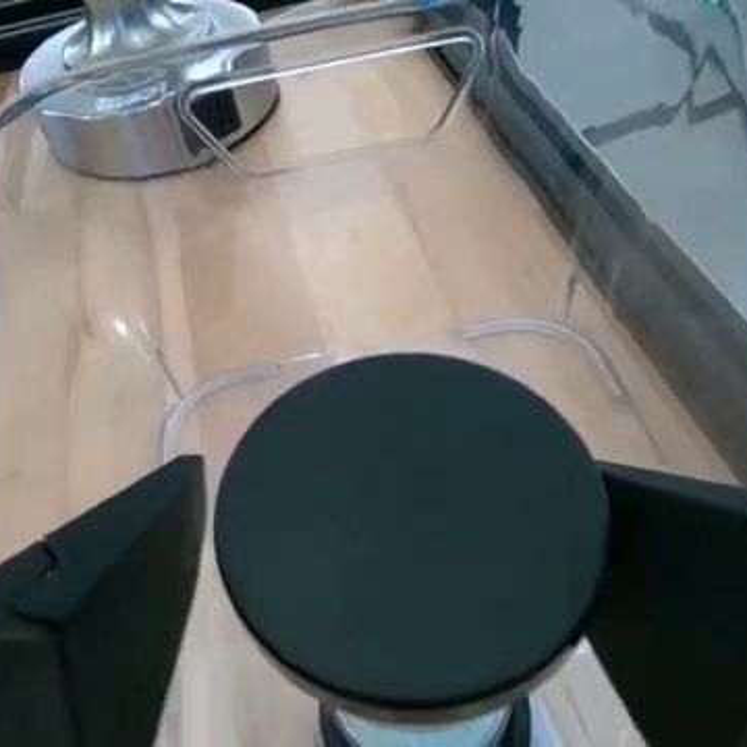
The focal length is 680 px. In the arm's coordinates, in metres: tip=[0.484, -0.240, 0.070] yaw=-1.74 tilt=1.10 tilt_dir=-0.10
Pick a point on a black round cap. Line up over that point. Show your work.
Black round cap: pixel (411, 505)
Spot straight below the gripper: (374, 486)
Offset right in the image ≈ 0.004 m
Offset up in the image ≈ -0.019 m
Image right, in the arm's axes = (cos(yaw), sin(yaw)) = (cos(-1.74), sin(-1.74)) = (-0.168, -0.986)
Image up, in the arm's axes = (-sin(yaw), cos(yaw)) = (0.986, -0.168)
Move = offset right · image right + offset up · image up = 0.004 · (-0.168, -0.986) + (-0.019) · (0.986, -0.168) = (-0.019, -0.001) m
Target = tip + move = (0.484, -0.240) + (-0.019, -0.001) = (0.465, -0.241) m
Length of the move = √((-0.019)² + (-0.001)²) = 0.019 m
Lined up before the move (within 0.02 m)? 0.019 < 0.02, so yes
